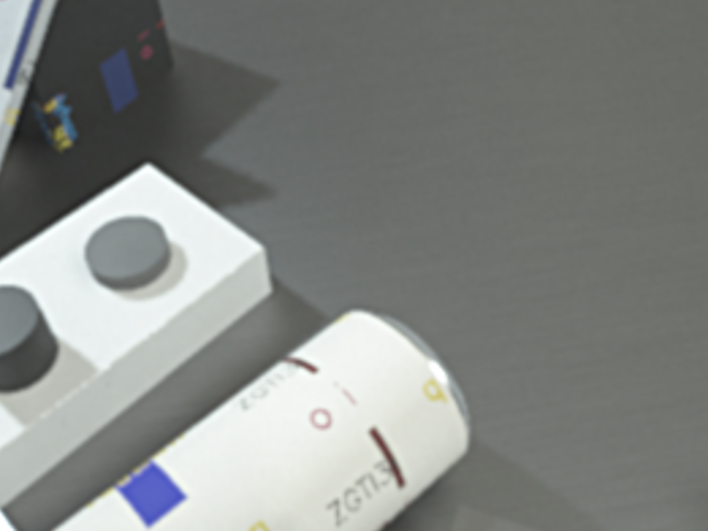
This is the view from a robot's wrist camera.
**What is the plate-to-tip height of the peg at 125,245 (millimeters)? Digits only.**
8

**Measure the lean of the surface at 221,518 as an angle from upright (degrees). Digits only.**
72

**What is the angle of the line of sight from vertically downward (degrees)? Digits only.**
41

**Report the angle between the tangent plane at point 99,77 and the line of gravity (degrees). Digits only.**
0

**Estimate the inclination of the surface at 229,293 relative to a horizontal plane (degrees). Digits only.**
89

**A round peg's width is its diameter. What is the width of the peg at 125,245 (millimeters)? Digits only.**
30

